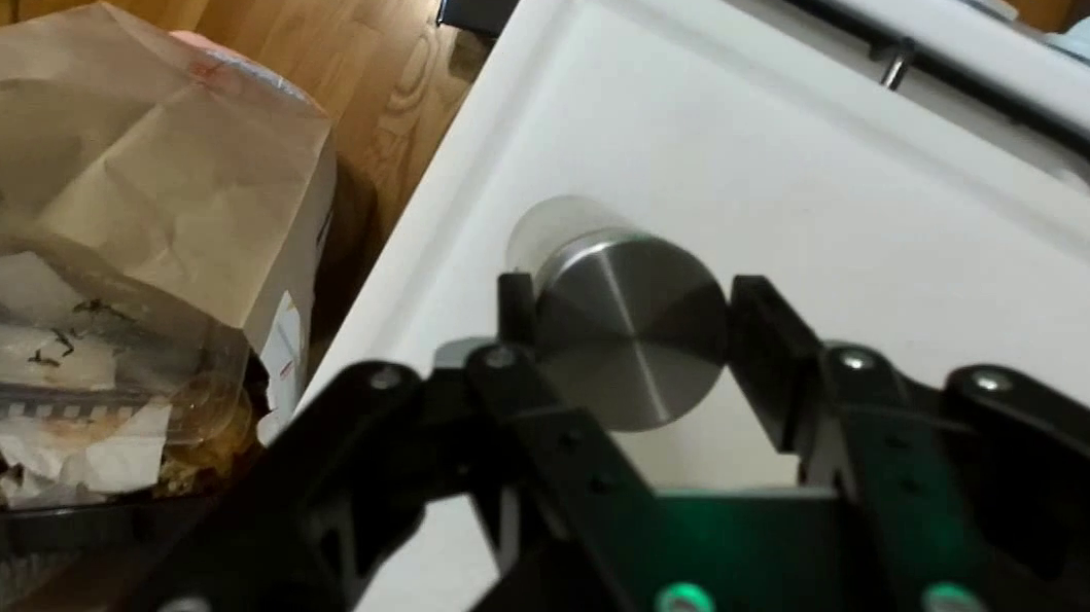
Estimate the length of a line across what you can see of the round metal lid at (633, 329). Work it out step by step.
Physical size ≈ 4.6 cm
Opposite edges: (560, 249), (699, 402)
Size in the image = sqrt((699 - 560)^2 + (402 - 249)^2) = 207 px
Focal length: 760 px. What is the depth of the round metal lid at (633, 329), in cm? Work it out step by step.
Distance = focal length * physical size / size in the image = 760 * 4.6 / 207 = 16.9 cm
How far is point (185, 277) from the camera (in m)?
0.388
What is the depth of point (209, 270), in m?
0.403
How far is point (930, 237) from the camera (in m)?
0.259
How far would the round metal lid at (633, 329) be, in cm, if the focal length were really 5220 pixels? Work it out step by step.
Distance = focal length * physical size / size in the image = 5220 * 4.6 / 207 = 116.0 cm
